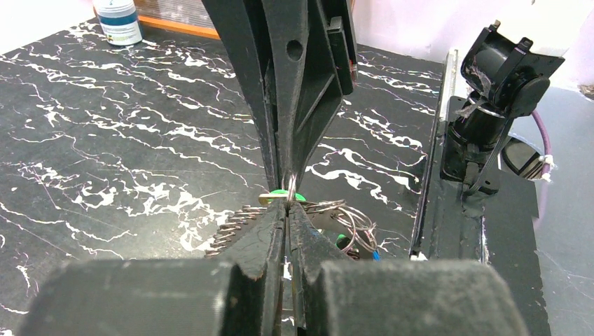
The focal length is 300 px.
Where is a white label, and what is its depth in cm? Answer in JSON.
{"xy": [122, 35], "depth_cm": 54.2}
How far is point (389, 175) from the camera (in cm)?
37.9
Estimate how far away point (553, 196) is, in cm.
37.5
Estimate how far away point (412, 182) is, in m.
0.375
